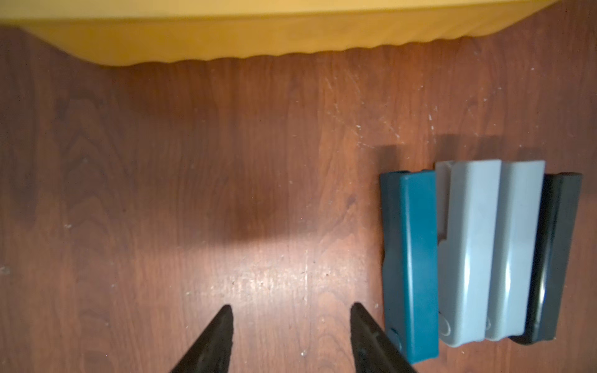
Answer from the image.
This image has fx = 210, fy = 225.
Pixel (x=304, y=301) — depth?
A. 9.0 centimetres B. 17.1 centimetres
B
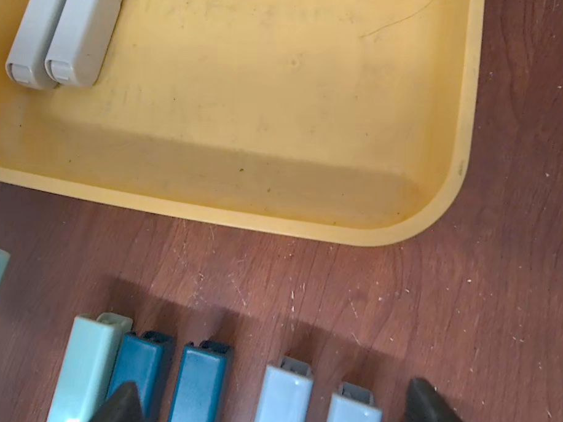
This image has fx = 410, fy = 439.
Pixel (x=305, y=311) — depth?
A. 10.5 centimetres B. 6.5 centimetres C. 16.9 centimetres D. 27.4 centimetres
D
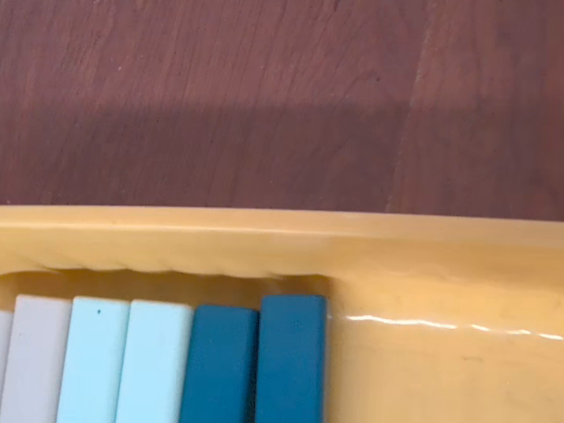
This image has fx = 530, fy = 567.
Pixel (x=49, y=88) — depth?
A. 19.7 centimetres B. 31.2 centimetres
B
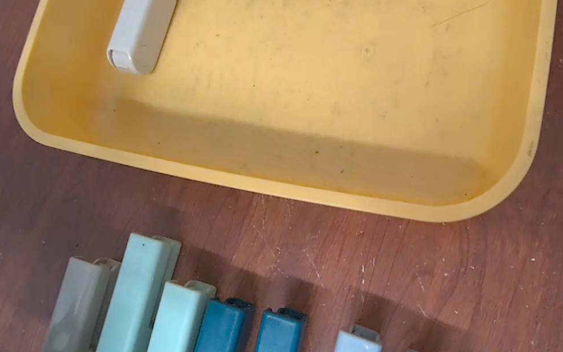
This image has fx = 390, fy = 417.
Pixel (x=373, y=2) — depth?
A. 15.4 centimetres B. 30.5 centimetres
B
